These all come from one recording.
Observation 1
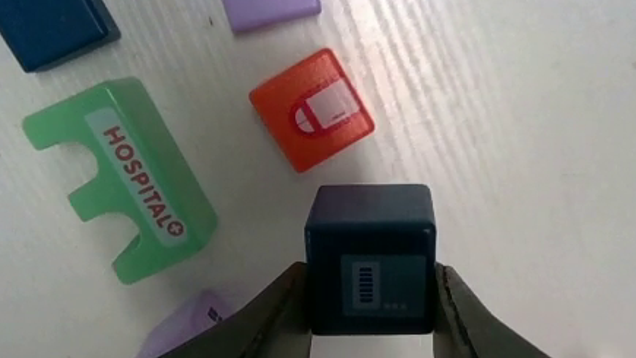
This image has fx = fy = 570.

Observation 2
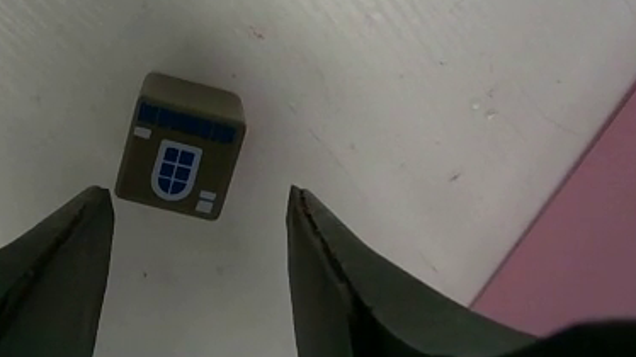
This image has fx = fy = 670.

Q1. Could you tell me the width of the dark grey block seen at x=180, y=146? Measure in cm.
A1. ~2.8 centimetres

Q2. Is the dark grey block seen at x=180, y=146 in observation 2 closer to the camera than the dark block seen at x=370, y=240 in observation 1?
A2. no

